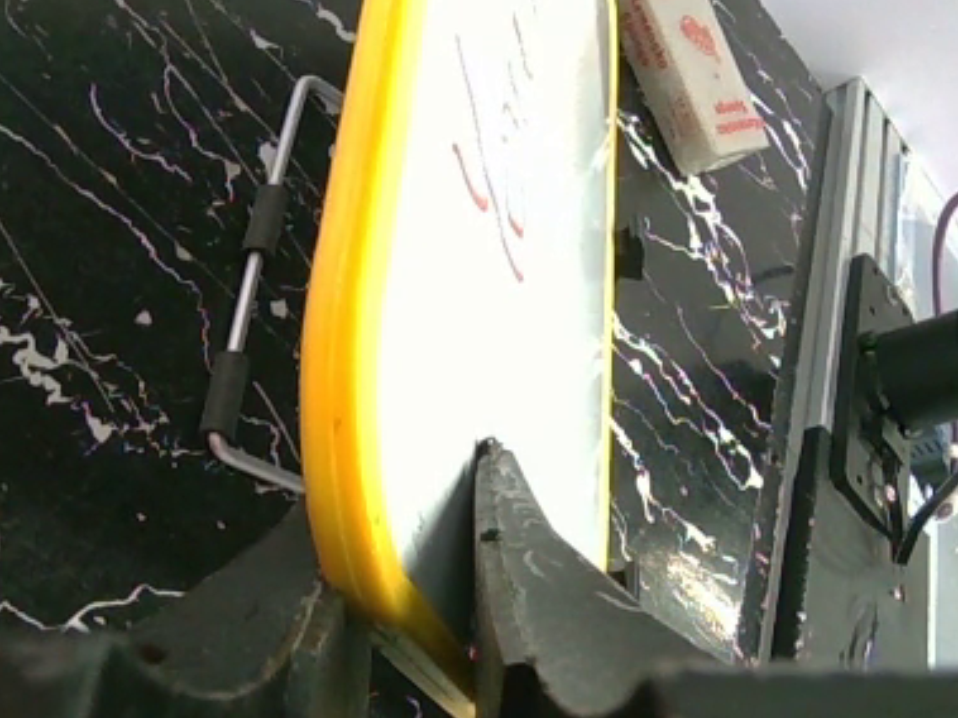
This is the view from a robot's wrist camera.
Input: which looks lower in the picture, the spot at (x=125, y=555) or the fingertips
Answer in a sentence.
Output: The spot at (x=125, y=555) is lower in the picture.
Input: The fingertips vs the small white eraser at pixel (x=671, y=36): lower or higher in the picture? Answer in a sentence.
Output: In the picture, the fingertips appear lower than the small white eraser at pixel (x=671, y=36).
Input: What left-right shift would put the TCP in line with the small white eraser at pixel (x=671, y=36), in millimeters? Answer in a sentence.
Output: The lateral move that lines the hand up with the small white eraser at pixel (x=671, y=36) is 130 mm right.
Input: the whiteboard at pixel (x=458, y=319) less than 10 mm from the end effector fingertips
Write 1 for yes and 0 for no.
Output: 0
